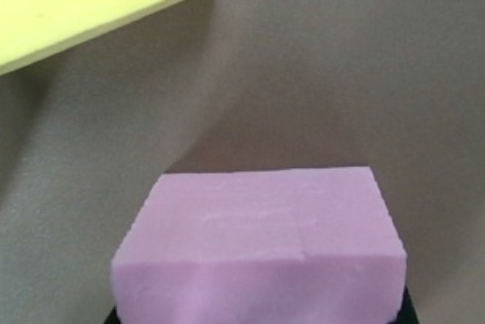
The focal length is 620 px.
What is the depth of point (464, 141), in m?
0.186
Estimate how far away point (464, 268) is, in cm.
19.3
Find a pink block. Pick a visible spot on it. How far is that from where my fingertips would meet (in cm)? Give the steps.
Where the fingertips would meet: at (265, 313), depth ≈ 16.4 cm
Pink block: at (258, 281), depth ≈ 12.8 cm
Forward = object depth - fingertip depth = 12.8 - 16.4 = -3.6 cm
Right of the fingertips ≈ 0.1 cm
Down from the fingertips ≈ -2.0 cm
Total distance = √(forward² + right² + down²) = √((-3.6)² + 0.1² + (-2.0)²) = 4.1 cm
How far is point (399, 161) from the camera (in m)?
0.186
